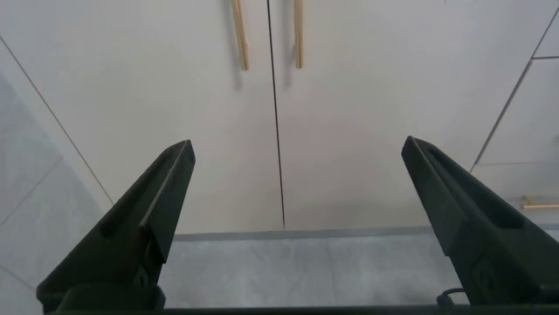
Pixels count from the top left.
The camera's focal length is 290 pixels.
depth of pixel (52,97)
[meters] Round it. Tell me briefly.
About 0.44 m from the camera.
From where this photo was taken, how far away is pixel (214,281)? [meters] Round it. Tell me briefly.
0.71 m or so.
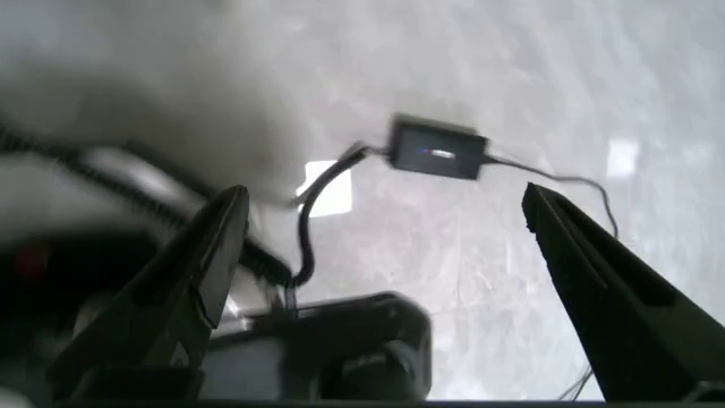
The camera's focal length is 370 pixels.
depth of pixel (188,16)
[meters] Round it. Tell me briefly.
About 0.58 m from the camera.
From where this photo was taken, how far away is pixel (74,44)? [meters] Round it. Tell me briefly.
0.55 m or so.
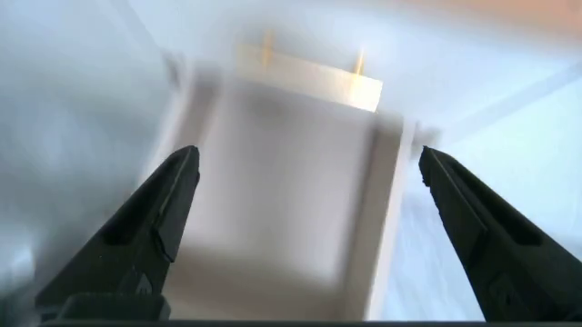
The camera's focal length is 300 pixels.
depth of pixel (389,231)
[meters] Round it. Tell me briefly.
About 0.46 m from the camera.
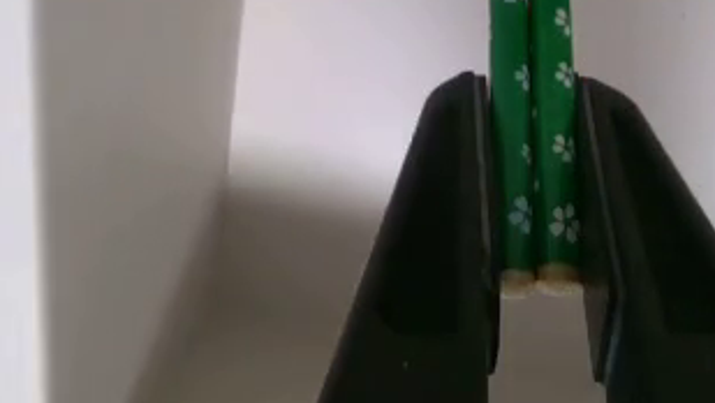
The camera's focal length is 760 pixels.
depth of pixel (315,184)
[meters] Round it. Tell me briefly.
About 0.33 m from the camera.
